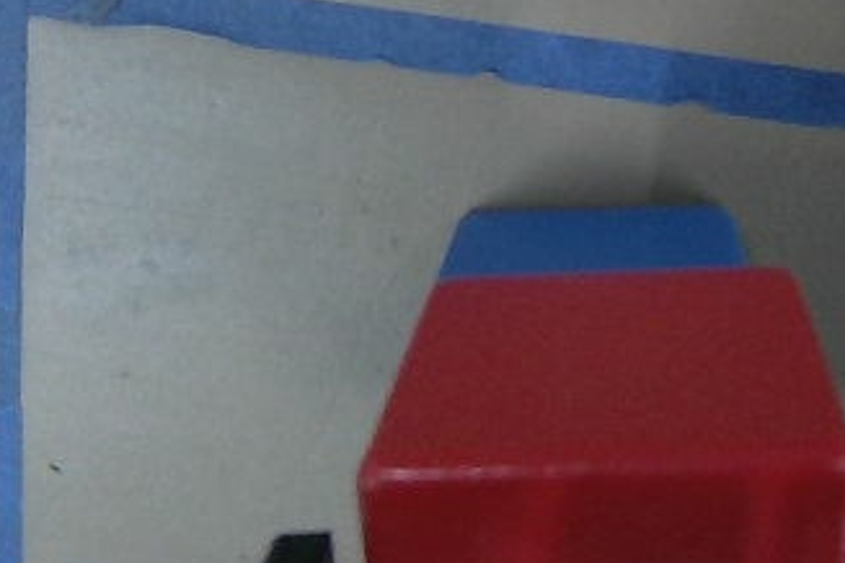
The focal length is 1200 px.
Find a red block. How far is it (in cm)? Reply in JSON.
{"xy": [611, 507], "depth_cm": 11.9}
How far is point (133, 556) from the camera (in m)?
0.241
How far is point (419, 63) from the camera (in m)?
0.207
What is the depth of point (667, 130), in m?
0.207
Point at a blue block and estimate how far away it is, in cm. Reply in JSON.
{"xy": [644, 236], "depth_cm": 19.9}
